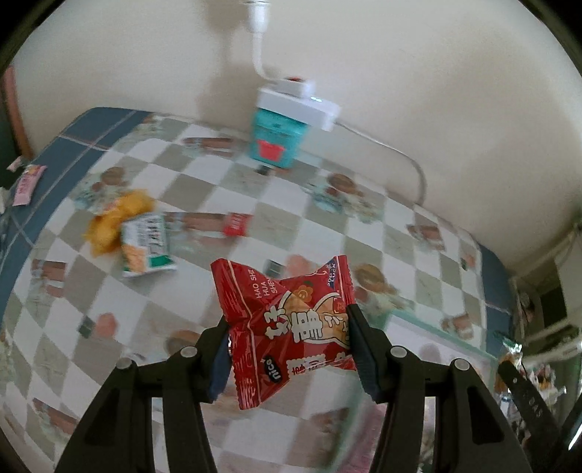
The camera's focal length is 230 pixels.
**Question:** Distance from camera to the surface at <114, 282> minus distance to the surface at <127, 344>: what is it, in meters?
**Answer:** ~0.030 metres

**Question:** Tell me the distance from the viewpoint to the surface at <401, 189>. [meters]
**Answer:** ~0.411 metres

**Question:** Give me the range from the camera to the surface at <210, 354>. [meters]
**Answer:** ~0.071 metres

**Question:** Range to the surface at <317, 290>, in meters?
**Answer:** ~0.110 metres

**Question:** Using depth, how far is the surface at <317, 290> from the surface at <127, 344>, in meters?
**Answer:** ~0.214 metres

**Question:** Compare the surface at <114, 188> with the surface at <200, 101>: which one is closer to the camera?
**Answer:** the surface at <114, 188>

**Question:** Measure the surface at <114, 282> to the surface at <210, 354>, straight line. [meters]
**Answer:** ~0.221 metres

